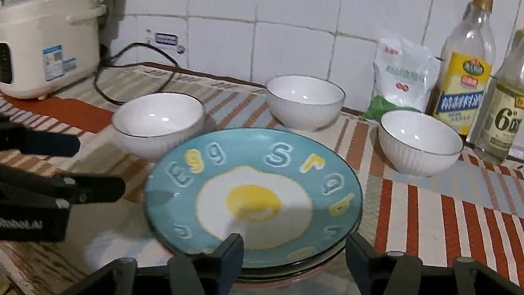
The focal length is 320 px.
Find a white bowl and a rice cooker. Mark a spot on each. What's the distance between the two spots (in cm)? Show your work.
White bowl: at (310, 107), depth ≈ 41.6 cm
Rice cooker: at (47, 37), depth ≈ 43.5 cm
Offset across the image ≈ 52.4 cm
Depth offset = 43.5 − 41.6 = 1.9 cm
Straight-line distance = √(offset across the image² + depth offset²) = √(52.4² + 1.9²) = 52.4 cm
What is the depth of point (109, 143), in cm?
40.3
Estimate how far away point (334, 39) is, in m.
0.520
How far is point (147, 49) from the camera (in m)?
0.637
